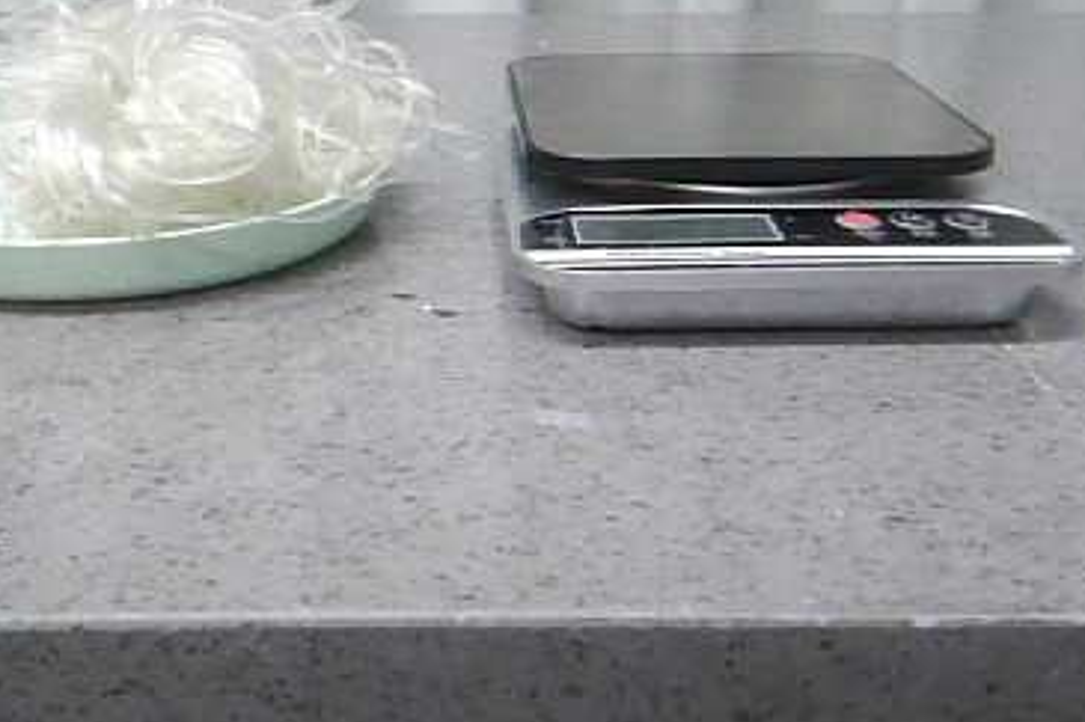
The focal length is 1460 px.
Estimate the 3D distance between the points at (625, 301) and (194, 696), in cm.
15.5
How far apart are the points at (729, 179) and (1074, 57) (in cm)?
61.1
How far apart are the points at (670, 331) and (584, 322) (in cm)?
2.2
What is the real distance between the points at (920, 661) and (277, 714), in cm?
11.6
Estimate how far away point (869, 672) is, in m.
0.26
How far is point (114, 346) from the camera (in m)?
0.39
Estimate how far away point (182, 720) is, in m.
0.27
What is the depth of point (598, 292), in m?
0.36
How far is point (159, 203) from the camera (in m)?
0.38
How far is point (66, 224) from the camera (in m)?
0.38
